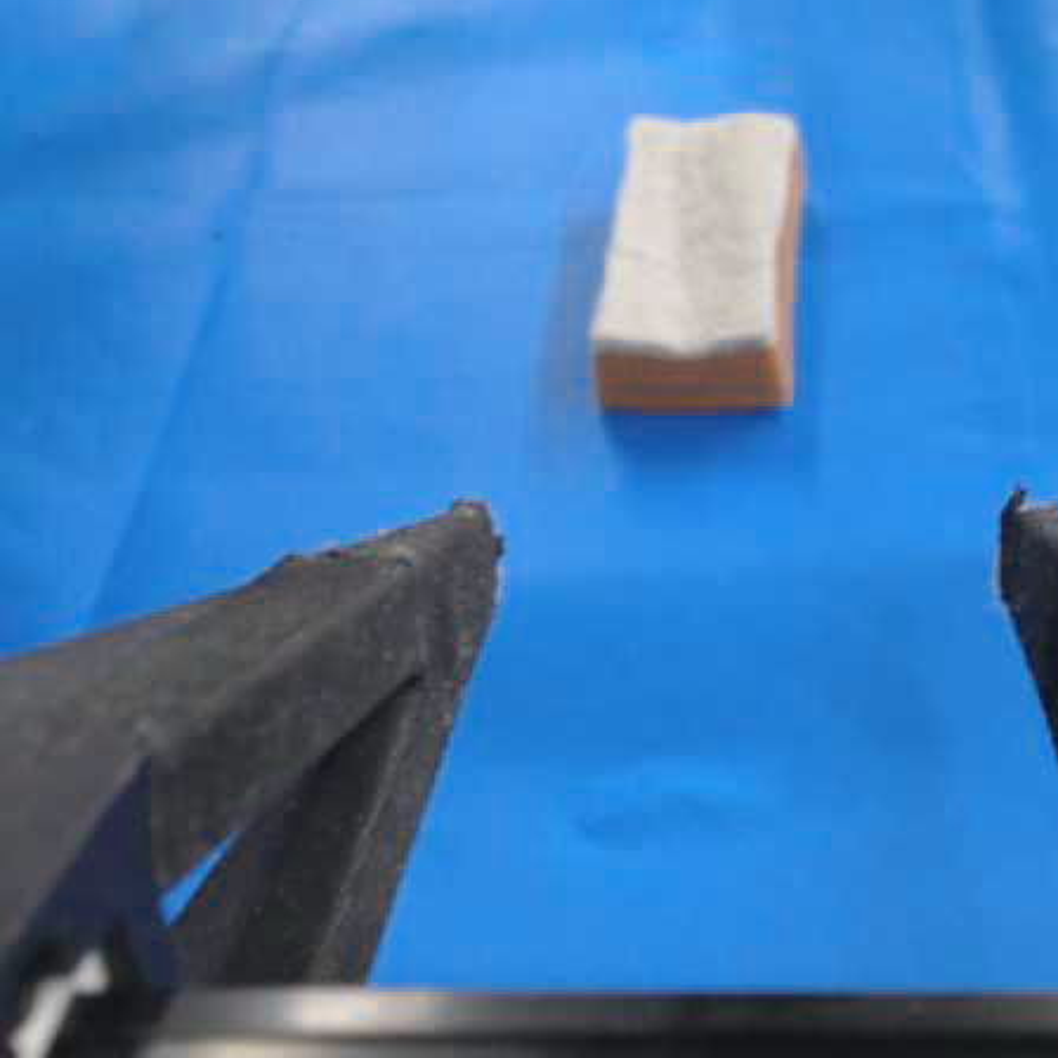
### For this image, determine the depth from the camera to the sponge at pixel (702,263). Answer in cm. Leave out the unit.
45.6

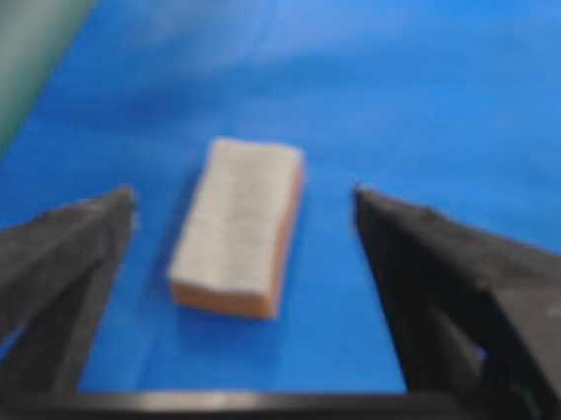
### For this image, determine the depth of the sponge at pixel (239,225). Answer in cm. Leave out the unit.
33.5

